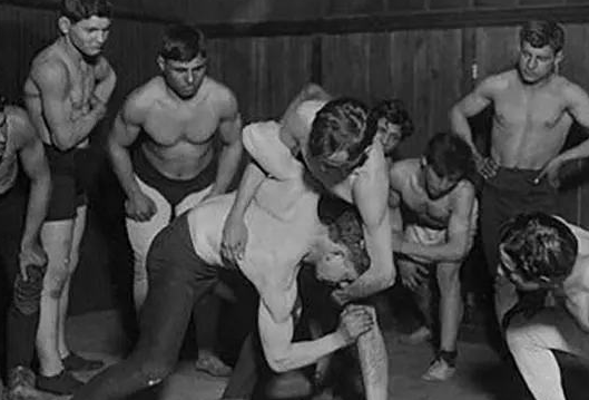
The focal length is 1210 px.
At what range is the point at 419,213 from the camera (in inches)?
231

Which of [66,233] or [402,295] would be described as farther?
[402,295]

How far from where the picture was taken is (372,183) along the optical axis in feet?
12.6

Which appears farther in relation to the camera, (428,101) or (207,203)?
(428,101)

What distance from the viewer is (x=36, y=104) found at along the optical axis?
16.6ft

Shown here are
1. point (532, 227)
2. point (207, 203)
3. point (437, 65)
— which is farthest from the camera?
point (437, 65)

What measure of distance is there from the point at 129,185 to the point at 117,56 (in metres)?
2.15

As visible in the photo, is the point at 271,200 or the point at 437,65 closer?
the point at 271,200

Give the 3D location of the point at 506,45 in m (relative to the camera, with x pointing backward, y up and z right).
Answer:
(-6.40, 0.81, 1.11)

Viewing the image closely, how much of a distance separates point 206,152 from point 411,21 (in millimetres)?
1905

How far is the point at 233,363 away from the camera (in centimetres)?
566

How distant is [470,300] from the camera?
650 centimetres

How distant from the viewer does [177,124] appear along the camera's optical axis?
521 centimetres

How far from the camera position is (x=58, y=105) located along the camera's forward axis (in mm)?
4965

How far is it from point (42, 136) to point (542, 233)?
2.37 meters

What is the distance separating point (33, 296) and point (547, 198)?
242 centimetres

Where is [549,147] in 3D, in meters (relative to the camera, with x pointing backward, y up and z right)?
(-5.69, 0.24, 1.19)

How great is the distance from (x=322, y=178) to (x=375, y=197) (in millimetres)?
229

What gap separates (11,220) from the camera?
4.93m

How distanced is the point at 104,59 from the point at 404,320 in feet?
7.89

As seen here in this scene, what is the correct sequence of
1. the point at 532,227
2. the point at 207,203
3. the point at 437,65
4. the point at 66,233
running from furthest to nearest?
the point at 437,65
the point at 66,233
the point at 207,203
the point at 532,227

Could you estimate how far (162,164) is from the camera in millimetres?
5331

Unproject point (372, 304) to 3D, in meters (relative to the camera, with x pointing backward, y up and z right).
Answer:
(-4.44, -0.38, 0.29)
